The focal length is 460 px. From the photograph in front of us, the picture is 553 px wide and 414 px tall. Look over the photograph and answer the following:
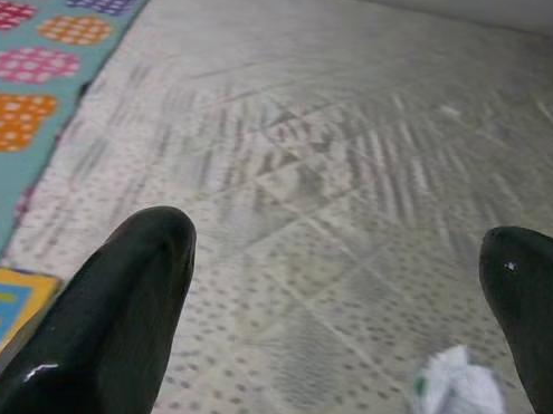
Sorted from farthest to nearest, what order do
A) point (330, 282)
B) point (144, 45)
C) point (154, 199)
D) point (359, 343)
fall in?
point (144, 45), point (154, 199), point (330, 282), point (359, 343)

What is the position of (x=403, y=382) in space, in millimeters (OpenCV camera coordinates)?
(124, 172, 434)

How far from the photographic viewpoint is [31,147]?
617mm

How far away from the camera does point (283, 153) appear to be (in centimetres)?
69.9

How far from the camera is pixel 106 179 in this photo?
1.961ft

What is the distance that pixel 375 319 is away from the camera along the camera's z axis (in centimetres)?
48.6

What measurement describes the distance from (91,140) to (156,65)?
0.849ft

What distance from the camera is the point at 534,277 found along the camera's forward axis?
0.079 meters

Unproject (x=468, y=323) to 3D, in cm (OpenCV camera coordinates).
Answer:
(21.8, 13.2, 49.9)

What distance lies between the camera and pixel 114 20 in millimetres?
955

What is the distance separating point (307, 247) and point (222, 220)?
0.111m

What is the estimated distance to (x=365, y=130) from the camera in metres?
0.792

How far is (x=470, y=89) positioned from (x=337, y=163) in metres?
0.511

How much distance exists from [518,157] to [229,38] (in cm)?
64.1

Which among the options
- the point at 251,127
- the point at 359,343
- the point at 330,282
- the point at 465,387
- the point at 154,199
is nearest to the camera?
the point at 465,387

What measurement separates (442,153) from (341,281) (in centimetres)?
38.2

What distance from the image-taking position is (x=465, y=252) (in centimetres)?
58.7

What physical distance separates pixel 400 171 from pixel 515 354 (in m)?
0.649

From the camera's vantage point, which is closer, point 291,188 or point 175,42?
point 291,188

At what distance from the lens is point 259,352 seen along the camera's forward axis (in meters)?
0.439

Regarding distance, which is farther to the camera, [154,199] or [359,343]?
[154,199]

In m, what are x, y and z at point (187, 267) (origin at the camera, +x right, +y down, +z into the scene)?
(-0.018, 0.013, 0.096)

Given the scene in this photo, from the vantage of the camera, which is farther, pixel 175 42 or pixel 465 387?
pixel 175 42
